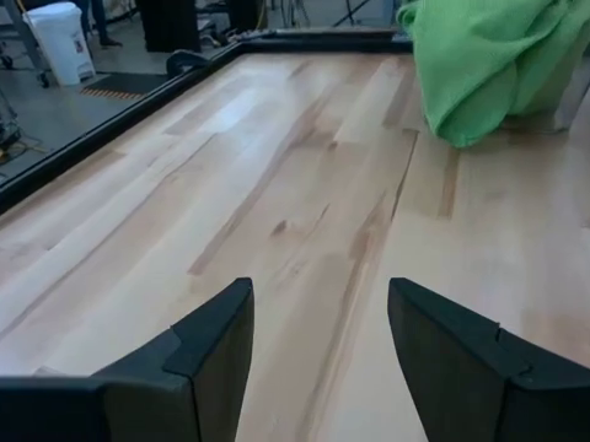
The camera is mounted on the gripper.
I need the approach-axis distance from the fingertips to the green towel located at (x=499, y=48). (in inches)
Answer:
Approximately 10.0 inches
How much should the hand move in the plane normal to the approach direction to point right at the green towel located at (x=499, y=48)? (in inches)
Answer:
6.4 inches to the right, 3.2 inches up
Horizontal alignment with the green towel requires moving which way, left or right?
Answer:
Right
